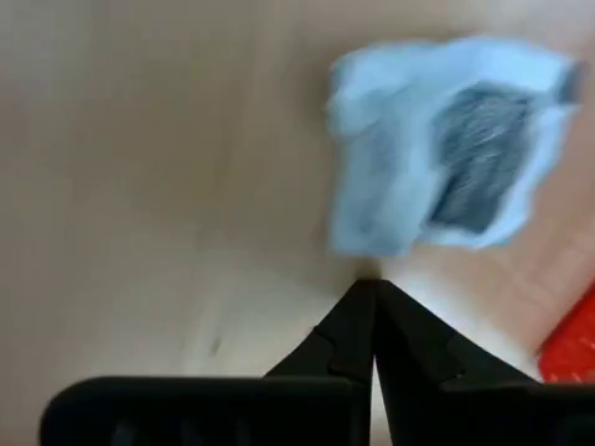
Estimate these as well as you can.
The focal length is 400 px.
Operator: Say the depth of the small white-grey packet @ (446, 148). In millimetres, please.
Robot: 77 millimetres
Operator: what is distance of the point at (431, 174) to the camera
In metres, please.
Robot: 0.078 metres
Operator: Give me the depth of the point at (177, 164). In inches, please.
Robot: 2.8 inches
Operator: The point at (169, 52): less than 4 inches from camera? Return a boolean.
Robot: true
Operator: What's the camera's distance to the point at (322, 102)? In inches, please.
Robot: 2.7 inches
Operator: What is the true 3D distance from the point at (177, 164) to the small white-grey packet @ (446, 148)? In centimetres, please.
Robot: 5.1 centimetres
